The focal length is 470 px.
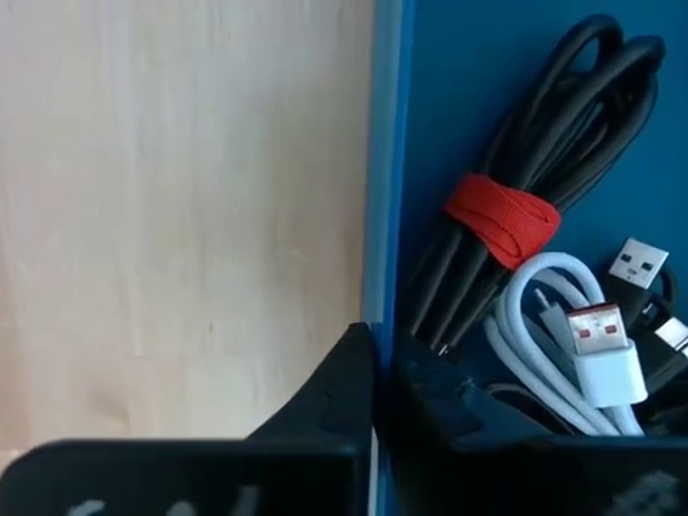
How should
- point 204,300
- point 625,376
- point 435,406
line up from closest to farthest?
point 435,406
point 625,376
point 204,300

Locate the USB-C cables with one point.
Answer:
[552, 287]

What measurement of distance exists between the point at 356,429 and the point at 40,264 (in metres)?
0.116

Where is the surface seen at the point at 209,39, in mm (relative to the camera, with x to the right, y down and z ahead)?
(-36, -58, 123)

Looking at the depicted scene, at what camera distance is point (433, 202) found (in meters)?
0.132

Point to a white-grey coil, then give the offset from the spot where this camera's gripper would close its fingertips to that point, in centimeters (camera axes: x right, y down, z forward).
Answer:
(564, 349), offset (5.1, 0.5, 1.7)

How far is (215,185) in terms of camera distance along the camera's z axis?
132 millimetres

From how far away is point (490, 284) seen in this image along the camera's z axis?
11.9cm

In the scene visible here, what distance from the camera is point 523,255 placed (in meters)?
0.116

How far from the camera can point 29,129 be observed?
0.124m

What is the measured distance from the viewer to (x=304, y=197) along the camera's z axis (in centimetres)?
13.5

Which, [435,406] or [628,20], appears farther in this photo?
[628,20]

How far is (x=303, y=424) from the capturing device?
2.42 inches

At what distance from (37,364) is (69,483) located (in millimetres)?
126

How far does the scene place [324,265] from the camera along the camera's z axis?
141 mm

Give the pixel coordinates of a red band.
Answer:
(506, 217)

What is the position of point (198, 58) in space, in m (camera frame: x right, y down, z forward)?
(-0.039, -0.054, 0.124)

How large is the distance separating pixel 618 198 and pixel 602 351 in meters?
0.050

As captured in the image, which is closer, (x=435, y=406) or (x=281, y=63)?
(x=435, y=406)

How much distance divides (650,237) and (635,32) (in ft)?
0.197
